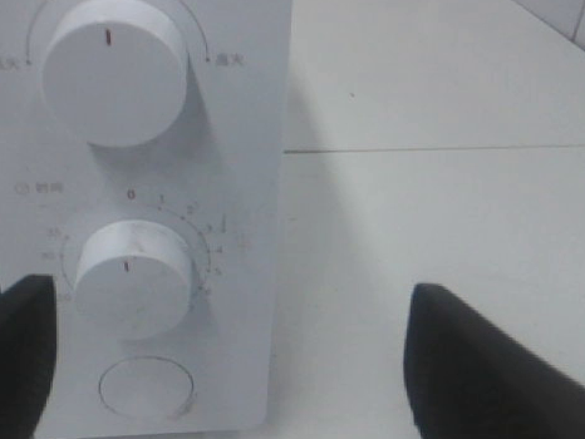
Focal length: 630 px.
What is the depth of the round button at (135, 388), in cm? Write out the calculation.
Actual span ~ 3.5 cm
Edges: (99, 388), (192, 388)
Span in the image = 192 - 99 = 93 px
Distance from the camera = focal length * actual span / span in the image = 630 * 3.5 / 93 = 23.7 cm
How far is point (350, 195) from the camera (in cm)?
43.6
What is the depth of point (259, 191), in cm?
19.8
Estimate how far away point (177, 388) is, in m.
0.241
